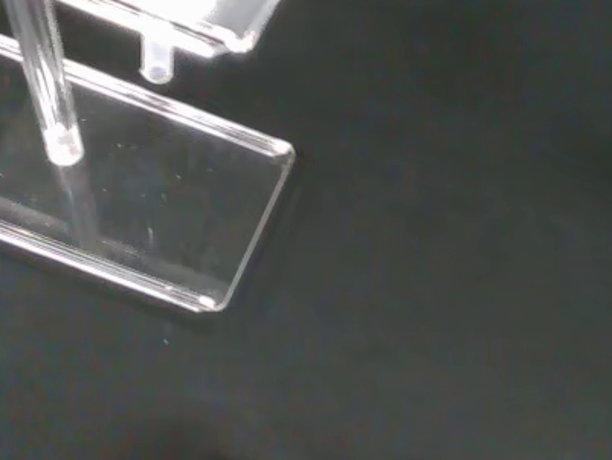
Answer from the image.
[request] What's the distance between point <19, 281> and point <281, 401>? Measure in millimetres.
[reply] Approximately 127 millimetres.
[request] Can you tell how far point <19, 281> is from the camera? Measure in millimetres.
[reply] Approximately 419 millimetres.
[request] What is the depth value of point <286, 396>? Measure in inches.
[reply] Approximately 16.1 inches.
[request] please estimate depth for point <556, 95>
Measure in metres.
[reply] Approximately 0.494 metres.
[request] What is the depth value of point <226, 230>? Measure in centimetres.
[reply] Approximately 43.9 centimetres.
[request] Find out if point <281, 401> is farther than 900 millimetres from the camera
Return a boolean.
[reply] False
